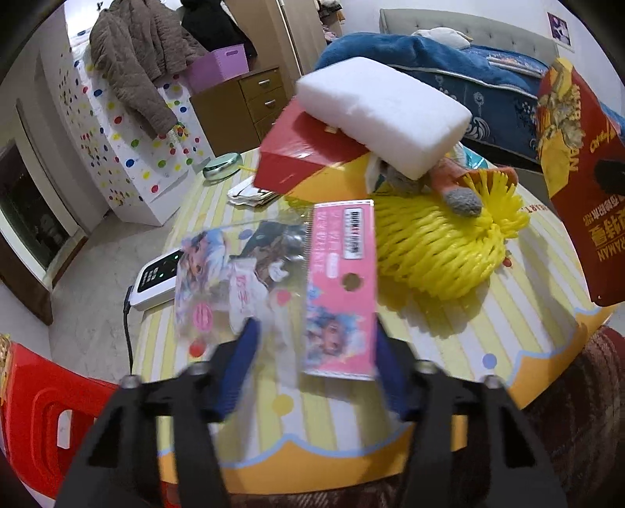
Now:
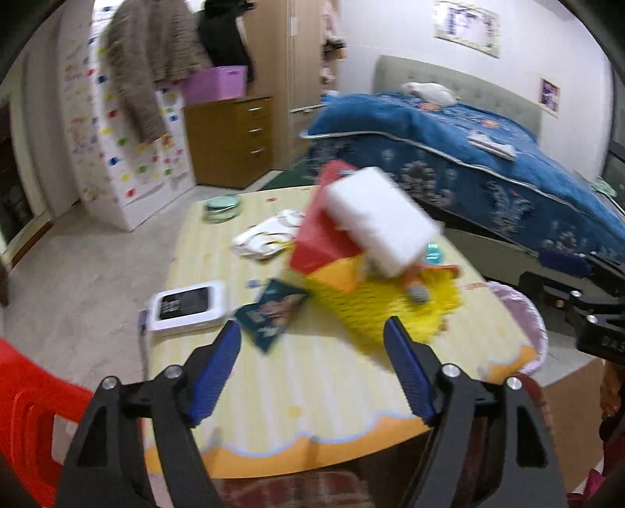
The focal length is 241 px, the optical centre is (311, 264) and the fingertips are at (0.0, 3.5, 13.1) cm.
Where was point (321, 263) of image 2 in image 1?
[302, 176]
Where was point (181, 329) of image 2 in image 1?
[160, 298]
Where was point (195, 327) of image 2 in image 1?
[174, 294]
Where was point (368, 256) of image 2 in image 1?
[373, 153]
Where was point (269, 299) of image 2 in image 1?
[257, 246]
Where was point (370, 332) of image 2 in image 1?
[396, 272]
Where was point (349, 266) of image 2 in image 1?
[344, 174]
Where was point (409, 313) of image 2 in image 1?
[451, 233]
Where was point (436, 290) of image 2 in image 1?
[488, 198]
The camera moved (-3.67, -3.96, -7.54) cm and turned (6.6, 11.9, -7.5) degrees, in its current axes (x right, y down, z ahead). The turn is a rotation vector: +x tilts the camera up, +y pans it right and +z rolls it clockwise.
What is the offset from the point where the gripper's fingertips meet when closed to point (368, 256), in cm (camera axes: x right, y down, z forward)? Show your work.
Match in image 1: (373, 153)
Lens distortion: too large to triangulate
Depth by eye: about 22.7 cm
Right of the camera = (x - centre x) * depth / focal length = (368 - 311) * 22.7 / 241 = 5.4 cm
Down from the camera = (y - centre y) * depth / focal length = (256 - 264) * 22.7 / 241 = -0.8 cm
Offset = (right, down, depth) - fingertips = (5.4, -0.8, 22.7) - (0.0, 3.5, 13.1) = (5.4, -4.3, 9.6) cm
If I closed now, would that point be between the fingertips? no
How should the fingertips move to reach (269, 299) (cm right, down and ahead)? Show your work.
Match in image 1: (257, 246)
Lens distortion: small
With the camera's turn undone = (257, 246) rotated by (-6.6, -11.9, 7.5) degrees = (203, 263)
Shift in x = 203 - 269 = -66 px
Pixels from centre = 203 - 311 = -108 px
Depth = (focal length * move right - pixels from centre * move ahead) / shift = (241 * (-3.67) - (-108) * (-7.54)) / (-66) = (-884.47 - 814.32) / (-66) = -1698.79 / (-66) = 25.7 cm
Right of the camera: about -4.6 cm
Down from the camera: about 3.9 cm
Offset = (right, down, depth) - fingertips = (-4.6, 3.9, 25.7) - (0.0, 3.5, 13.1) = (-4.6, 0.4, 12.6) cm
If I closed now, would that point be between the fingertips? no
